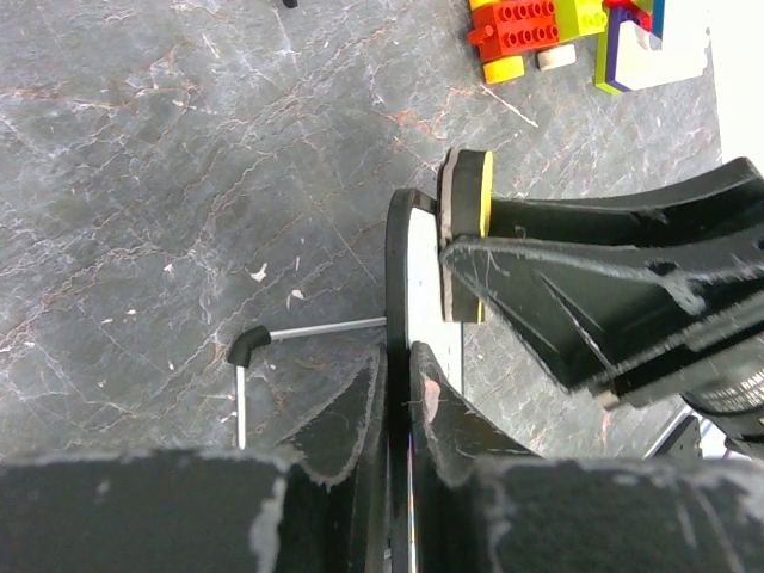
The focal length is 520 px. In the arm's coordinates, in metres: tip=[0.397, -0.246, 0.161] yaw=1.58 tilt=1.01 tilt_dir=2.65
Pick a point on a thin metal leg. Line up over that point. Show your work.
Thin metal leg: at (240, 370)
Going straight down, the gripper lands at: (229, 315)
Error right in the picture ≈ 0.005 m
Error up in the picture ≈ -0.029 m
Picture right, in the arm's axes = (cos(yaw), sin(yaw)) = (cos(1.58), sin(1.58)) = (-0.009, 1.000)
Picture up, in the arm's axes = (-sin(yaw), cos(yaw)) = (-1.000, -0.009)
Move = error right × picture right + error up × picture up = 0.005 × (-0.009, 1.000) + (-0.029) × (-1.000, -0.009) = (0.029, 0.005) m
New position = tip + move = (0.397, -0.246) + (0.029, 0.005) = (0.426, -0.241) m
Distance to move = √(0.029² + 0.005²) = 0.029 m
Already lined up (within 0.02 m)? 0.029 ≥ 0.02, so no
